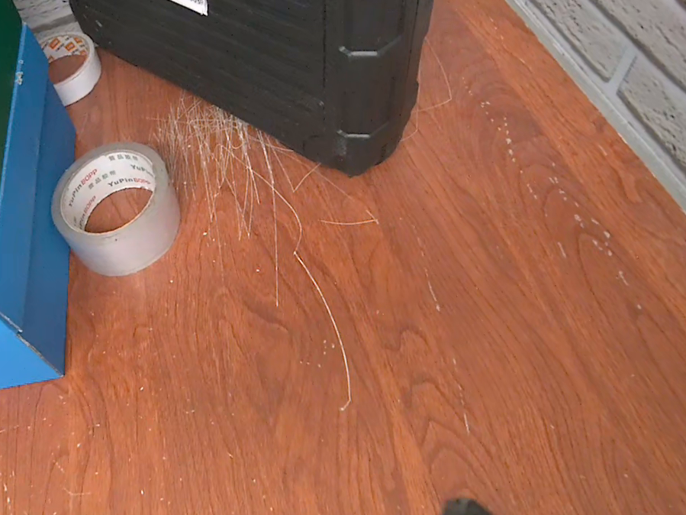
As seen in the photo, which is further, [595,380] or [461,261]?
[461,261]

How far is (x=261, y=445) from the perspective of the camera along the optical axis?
0.332 metres

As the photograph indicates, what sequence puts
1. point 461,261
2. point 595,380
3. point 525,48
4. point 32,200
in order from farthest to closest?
1. point 525,48
2. point 461,261
3. point 595,380
4. point 32,200

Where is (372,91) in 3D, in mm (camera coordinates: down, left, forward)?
(-101, -15, 352)

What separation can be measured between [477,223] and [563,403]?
0.415 ft

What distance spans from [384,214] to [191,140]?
182 mm

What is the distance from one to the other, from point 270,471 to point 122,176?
0.254 metres

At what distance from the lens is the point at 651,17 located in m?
0.491

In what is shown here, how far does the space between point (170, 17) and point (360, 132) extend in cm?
18.1

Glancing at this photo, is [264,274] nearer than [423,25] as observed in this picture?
No

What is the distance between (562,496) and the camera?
33.7 centimetres

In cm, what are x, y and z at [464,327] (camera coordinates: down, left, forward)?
(4.3, -7.4, 38.4)

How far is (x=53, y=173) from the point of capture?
38.2 centimetres

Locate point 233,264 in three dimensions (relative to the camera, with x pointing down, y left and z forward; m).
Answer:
(0.005, 0.087, 0.395)

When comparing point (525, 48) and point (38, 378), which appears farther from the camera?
point (525, 48)

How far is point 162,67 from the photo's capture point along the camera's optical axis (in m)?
0.460

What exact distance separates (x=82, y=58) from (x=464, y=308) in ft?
1.411

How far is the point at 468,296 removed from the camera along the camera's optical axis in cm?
39.5

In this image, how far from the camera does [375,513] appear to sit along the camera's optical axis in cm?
32.1

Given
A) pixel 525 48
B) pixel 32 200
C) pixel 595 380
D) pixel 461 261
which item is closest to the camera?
pixel 32 200

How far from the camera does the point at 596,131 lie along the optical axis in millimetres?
474

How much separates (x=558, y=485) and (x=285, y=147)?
290mm

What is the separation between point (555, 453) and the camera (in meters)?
0.348
